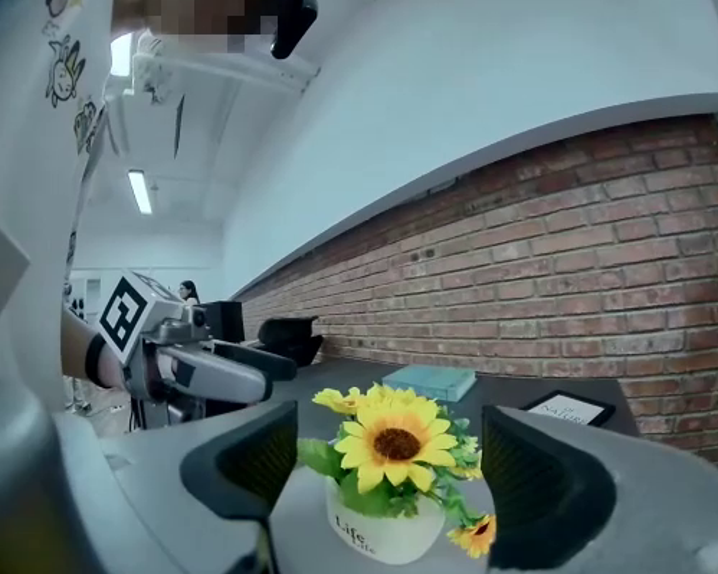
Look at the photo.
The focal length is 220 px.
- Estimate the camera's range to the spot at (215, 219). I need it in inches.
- 146.9 inches or so.
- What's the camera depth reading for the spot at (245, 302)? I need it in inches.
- Maybe 118.8 inches.
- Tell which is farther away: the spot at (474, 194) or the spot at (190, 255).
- The spot at (190, 255), it's more distant.
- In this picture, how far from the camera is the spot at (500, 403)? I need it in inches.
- Looks like 15.6 inches.
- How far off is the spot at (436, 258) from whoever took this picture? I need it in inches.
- About 29.0 inches from the camera.
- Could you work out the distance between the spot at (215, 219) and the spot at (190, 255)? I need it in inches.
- Best guess: 31.4 inches.
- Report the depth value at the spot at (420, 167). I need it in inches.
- It's roughly 24.8 inches from the lens.
